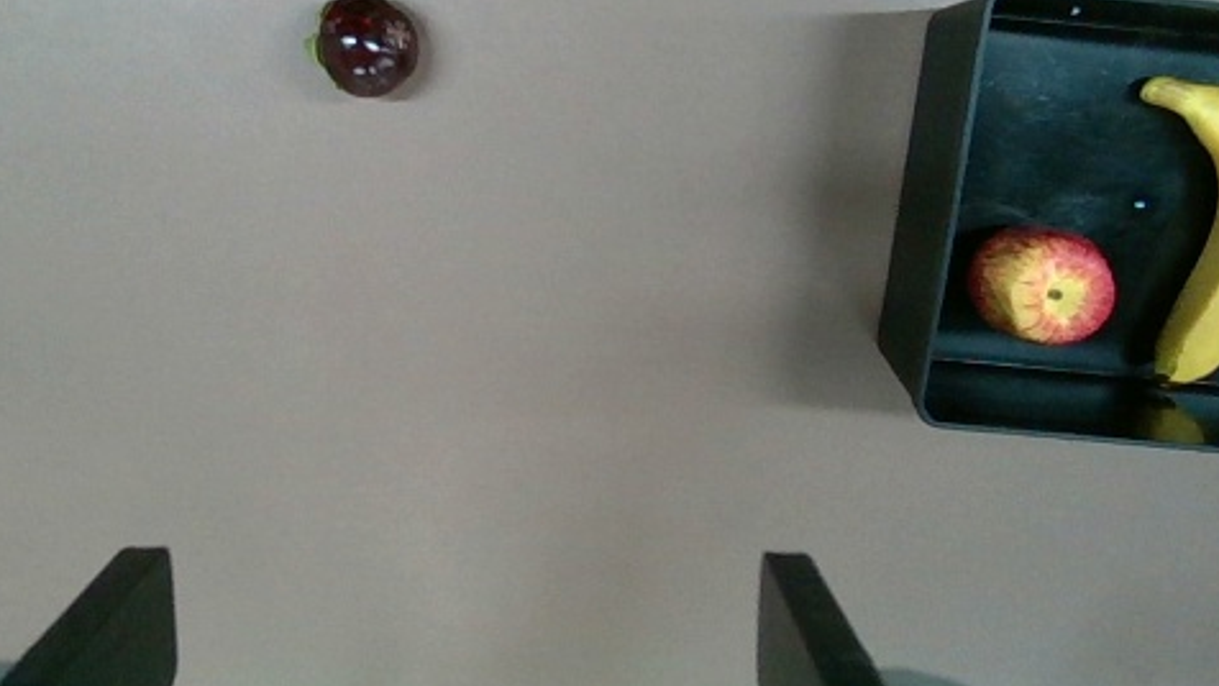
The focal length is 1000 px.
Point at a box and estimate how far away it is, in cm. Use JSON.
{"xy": [1035, 129], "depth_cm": 61.6}
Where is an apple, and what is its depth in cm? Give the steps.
Position in the image: (1041, 282)
Opposite edges: (1033, 342), (1050, 228)
Size in pixels = √((1050 - 1033)² + (342 - 228)²) = 115 px
Physical size ≈ 6.7 cm
Depth = focal length · physical size / size in pixels = 1000 · 6.7 / 115 = 58.3 cm
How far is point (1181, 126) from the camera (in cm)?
61.3
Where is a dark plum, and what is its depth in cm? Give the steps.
Position in the image: (362, 44)
Opposite edges: (332, 0), (400, 83)
Size in pixels = √((400 - 332)² + (83 - 0)²) = 107 px
Physical size ≈ 6.1 cm
Depth = focal length · physical size / size in pixels = 1000 · 6.1 / 107 = 57.0 cm
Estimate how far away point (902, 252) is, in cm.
60.3
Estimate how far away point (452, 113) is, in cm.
62.2
